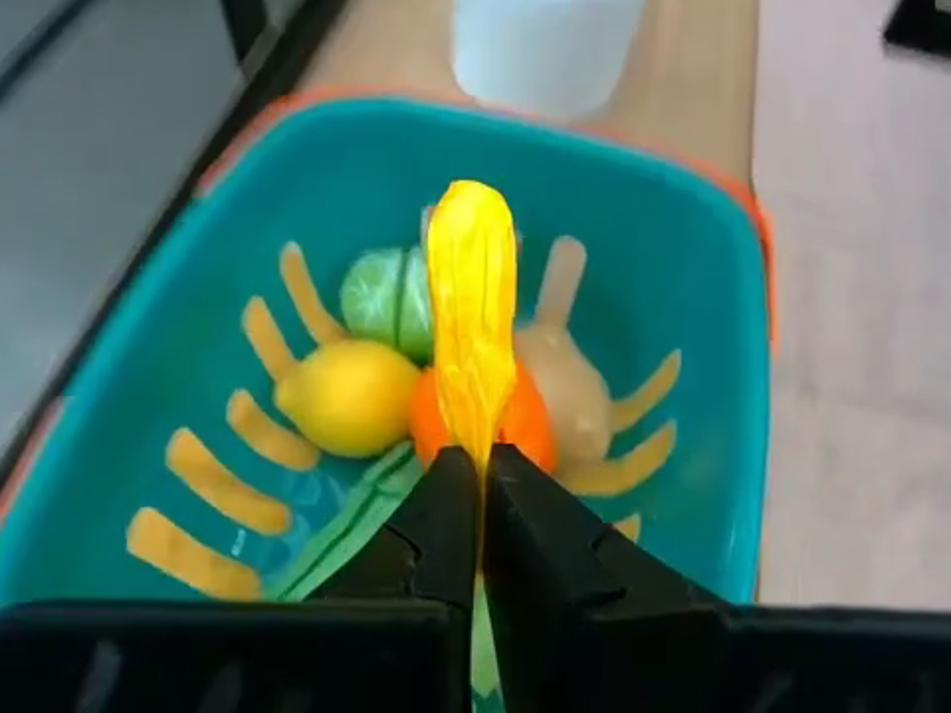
Q1. 6 cm: is the lemon @ [349, 393] wider than that? Return a boolean.
A1. false

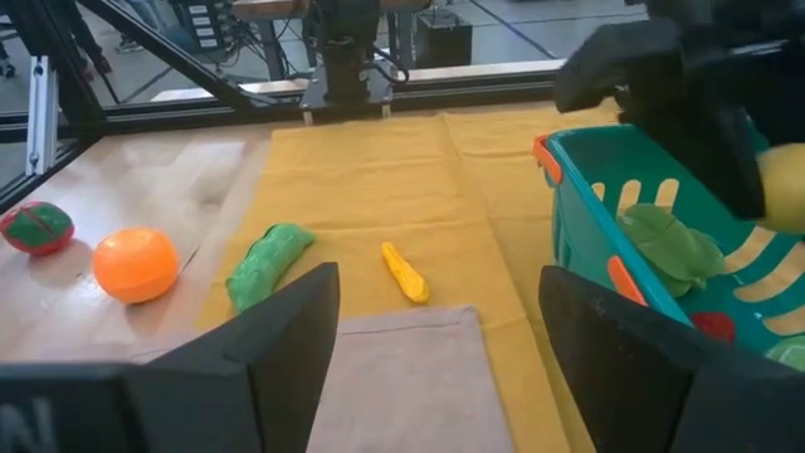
Q2. 2 cm: is the green vegetable @ [266, 262] wider than that? Return a boolean.
A2. true

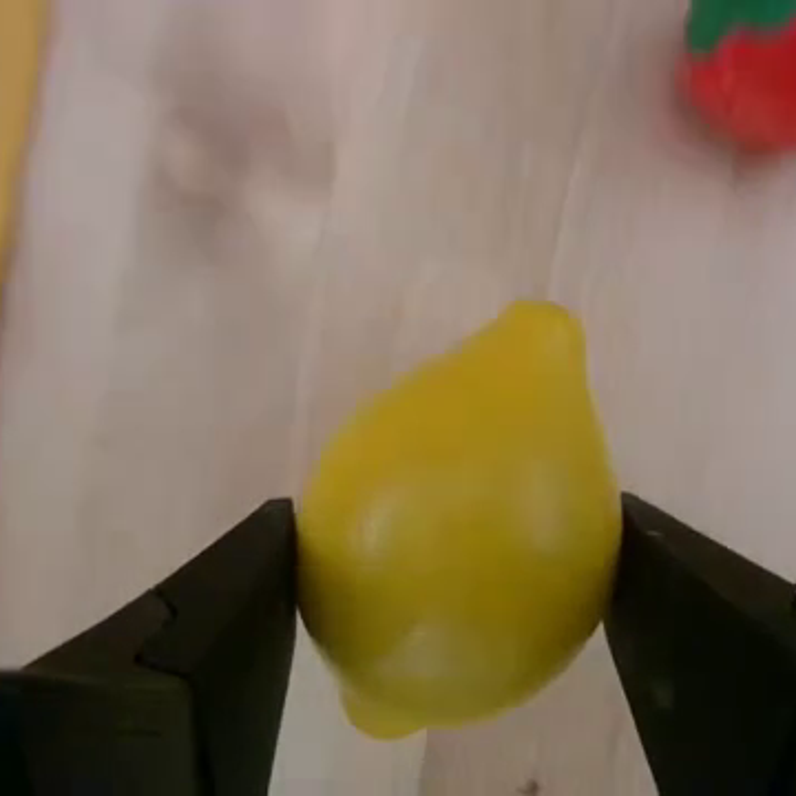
Q3. 1.8 cm: is the yellow toy lemon @ [461, 520] wider than that? Return a boolean.
A3. true

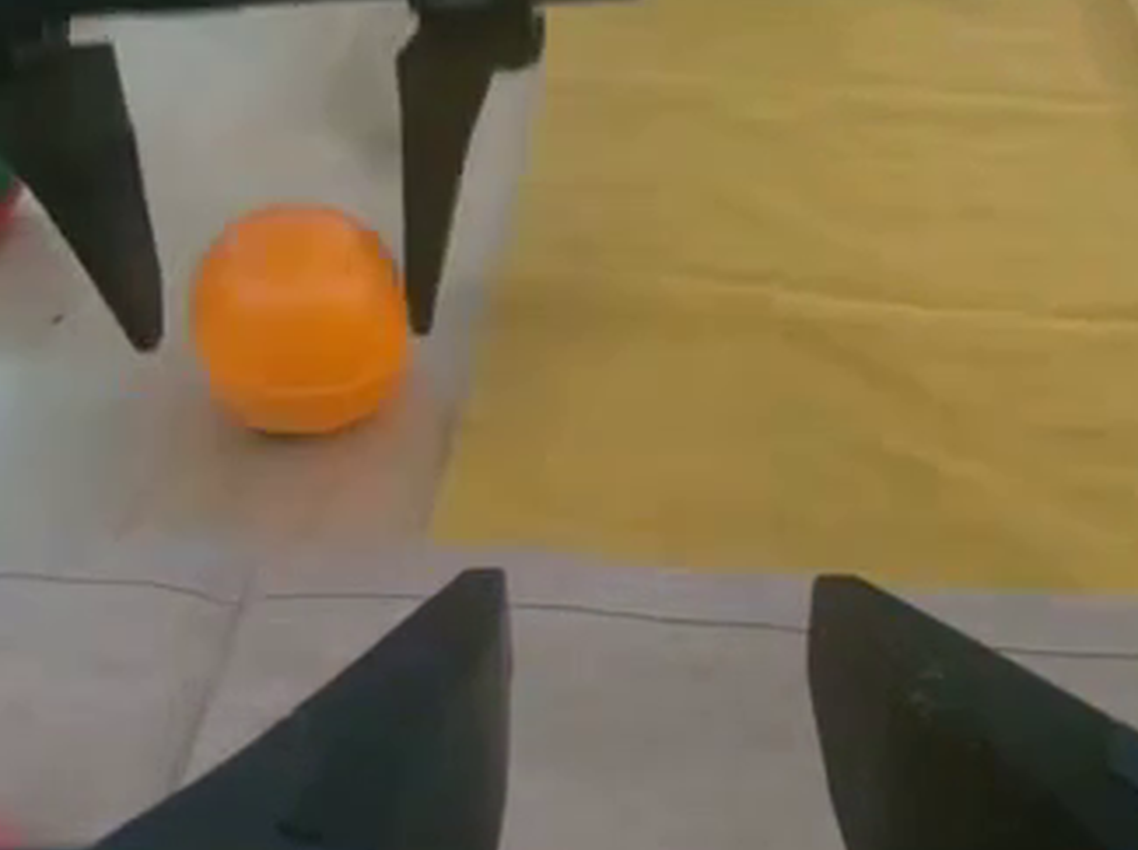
Q4. 9.3 cm: is the ball @ [302, 320] wider than that? Return a boolean.
A4. false

